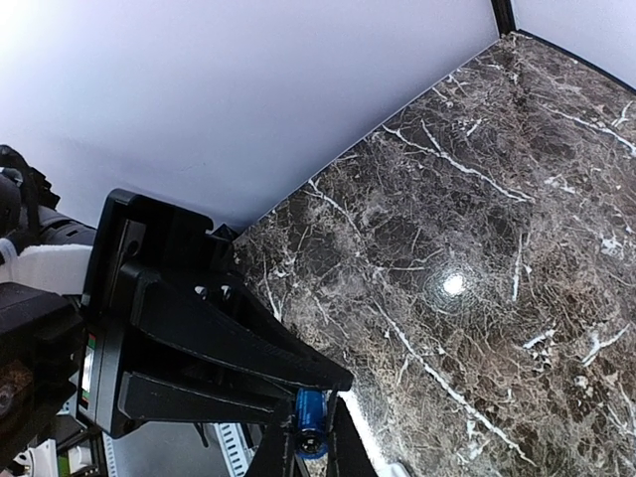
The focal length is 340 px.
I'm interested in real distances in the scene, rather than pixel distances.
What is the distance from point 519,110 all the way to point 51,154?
29.06 inches

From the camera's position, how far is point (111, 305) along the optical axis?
104 mm

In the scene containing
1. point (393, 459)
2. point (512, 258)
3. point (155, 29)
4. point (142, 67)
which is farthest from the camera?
point (142, 67)

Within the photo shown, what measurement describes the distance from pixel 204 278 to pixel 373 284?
1.091 ft

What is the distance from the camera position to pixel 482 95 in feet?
1.562

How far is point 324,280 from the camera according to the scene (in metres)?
0.484

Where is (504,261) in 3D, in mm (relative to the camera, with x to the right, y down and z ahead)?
(232, 27, 358)

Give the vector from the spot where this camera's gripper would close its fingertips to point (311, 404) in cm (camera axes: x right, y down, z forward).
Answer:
(0.1, 0.1, 0.7)

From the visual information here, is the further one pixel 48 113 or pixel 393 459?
pixel 48 113

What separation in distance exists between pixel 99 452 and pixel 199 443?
13.88 inches

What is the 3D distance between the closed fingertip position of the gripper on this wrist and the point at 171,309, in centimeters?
5.4

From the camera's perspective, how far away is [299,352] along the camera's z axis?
127mm

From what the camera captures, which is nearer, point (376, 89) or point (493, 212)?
point (493, 212)

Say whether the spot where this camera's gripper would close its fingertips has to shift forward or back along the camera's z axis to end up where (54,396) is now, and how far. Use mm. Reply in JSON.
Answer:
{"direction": "back", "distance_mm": 31}

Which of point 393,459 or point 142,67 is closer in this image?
point 393,459

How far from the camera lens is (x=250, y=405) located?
0.346 feet

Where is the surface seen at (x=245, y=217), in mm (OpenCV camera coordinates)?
(-123, -43, 660)

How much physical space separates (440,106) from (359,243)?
27.4cm

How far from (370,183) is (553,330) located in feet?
1.104

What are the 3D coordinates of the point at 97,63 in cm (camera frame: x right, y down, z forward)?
(-29.9, -25.0, 37.4)

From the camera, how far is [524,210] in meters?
0.369

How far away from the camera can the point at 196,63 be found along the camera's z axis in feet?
1.425

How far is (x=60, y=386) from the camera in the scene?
0.215ft

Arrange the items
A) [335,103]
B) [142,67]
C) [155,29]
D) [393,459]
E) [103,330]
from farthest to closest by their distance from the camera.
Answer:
1. [335,103]
2. [142,67]
3. [155,29]
4. [393,459]
5. [103,330]

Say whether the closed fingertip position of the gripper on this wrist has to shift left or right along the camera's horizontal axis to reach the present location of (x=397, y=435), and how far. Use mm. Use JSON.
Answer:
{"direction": "right", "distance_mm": 101}

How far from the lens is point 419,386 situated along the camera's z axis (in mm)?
349

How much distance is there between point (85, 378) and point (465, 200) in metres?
0.445
